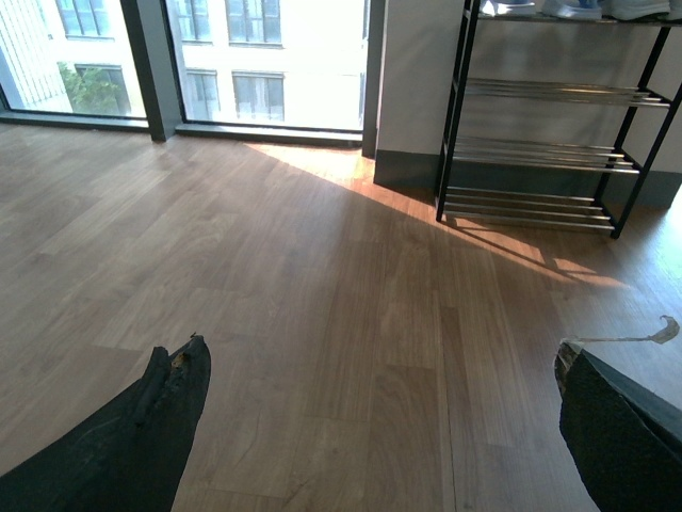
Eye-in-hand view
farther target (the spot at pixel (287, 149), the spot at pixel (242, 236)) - The spot at pixel (287, 149).
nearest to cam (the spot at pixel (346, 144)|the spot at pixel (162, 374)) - The spot at pixel (162, 374).
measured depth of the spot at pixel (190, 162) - 152 cm.
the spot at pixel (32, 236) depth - 110 cm.
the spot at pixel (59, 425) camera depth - 64 cm.
